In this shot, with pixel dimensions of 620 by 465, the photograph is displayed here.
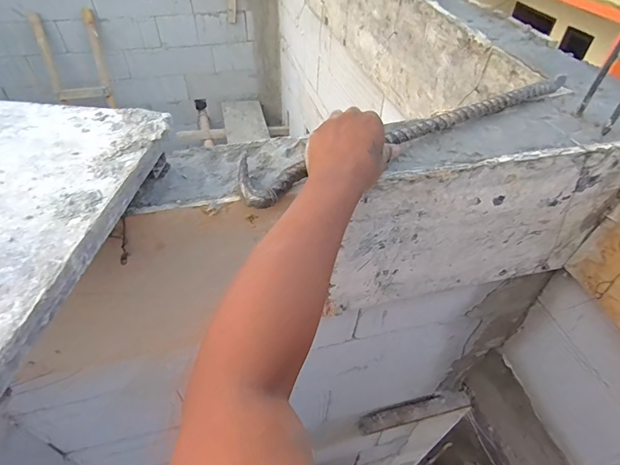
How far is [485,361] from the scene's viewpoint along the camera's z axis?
90.9 centimetres

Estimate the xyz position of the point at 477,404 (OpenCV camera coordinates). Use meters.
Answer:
(0.438, 0.449, 0.989)

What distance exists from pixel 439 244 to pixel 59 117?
47.3 centimetres

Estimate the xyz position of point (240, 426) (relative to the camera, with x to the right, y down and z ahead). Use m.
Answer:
(-0.035, 0.097, 0.189)

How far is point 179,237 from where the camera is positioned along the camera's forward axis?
403mm

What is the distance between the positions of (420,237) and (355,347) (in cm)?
30.9

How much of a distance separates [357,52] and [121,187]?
4.522ft

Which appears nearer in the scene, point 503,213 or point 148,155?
point 148,155

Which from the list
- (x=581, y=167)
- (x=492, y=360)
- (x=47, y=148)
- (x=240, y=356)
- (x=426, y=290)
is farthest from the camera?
(x=492, y=360)

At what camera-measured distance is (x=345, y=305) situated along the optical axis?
0.559 m

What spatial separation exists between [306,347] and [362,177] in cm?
16.4

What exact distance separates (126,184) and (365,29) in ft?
4.293

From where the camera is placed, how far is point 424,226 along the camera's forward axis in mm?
488

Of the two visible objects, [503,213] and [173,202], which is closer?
[173,202]

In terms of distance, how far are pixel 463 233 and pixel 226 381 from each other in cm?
41.5

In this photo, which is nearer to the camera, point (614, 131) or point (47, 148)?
point (47, 148)

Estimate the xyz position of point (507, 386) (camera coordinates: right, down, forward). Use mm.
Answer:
(464, 362, 892)

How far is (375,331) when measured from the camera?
0.690 m

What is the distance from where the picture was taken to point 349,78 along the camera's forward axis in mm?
1593

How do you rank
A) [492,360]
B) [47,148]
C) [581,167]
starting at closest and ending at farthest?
[47,148] < [581,167] < [492,360]

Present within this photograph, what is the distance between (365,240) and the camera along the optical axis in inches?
18.76

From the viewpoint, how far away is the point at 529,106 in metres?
0.524

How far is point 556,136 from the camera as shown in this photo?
48.4 centimetres
